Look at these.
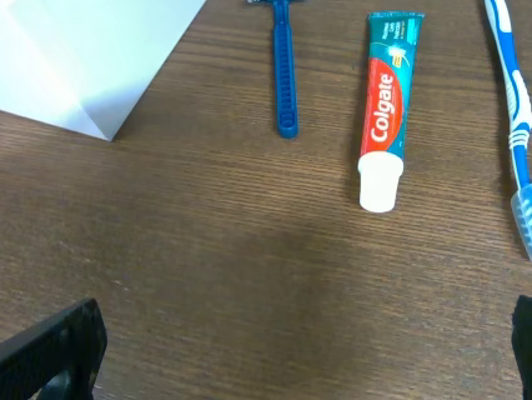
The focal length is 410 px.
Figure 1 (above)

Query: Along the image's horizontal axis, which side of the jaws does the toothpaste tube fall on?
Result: Right.
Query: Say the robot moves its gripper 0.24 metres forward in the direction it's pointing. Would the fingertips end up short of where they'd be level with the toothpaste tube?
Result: Nope.
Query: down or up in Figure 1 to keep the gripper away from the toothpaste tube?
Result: Down.
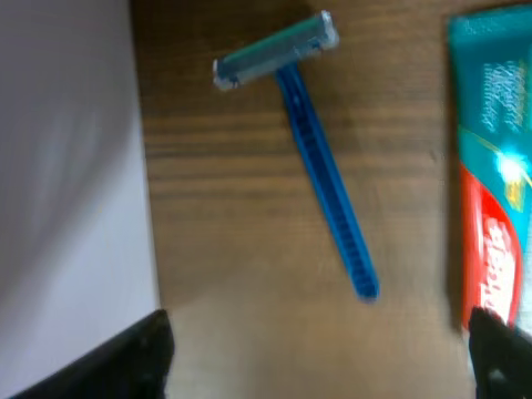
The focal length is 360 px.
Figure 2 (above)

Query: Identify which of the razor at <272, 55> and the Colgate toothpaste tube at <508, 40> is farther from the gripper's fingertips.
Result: The Colgate toothpaste tube.
